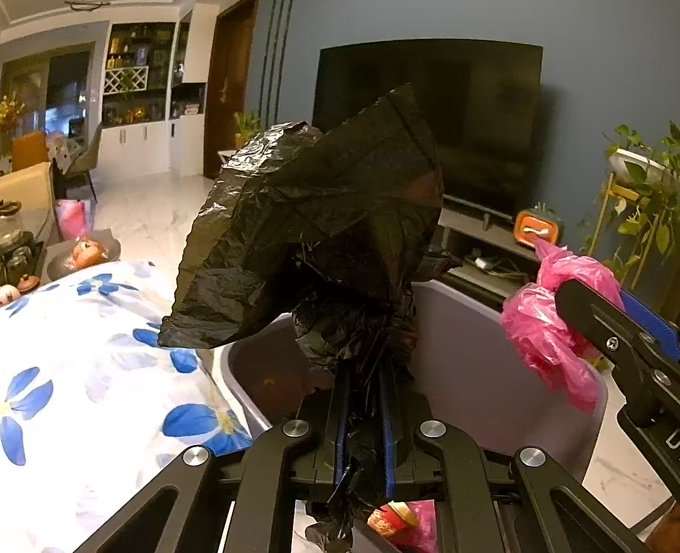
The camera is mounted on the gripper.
**Question:** I want the one farther from the camera, the crumpled black plastic bag at 316,215 or the grey trash bin at 475,358.
**Answer:** the grey trash bin

**Question:** How far away does the point at 283,215 sit from the point where this was shot?
**Answer:** ~7.3 centimetres

**Question:** What depth would a depth sensor at the camera report for the point at 632,352?
**Answer:** ~7.1 centimetres

**Question:** How much more depth does the point at 199,42 have than the point at 350,258?
**Answer:** ~309.3 centimetres

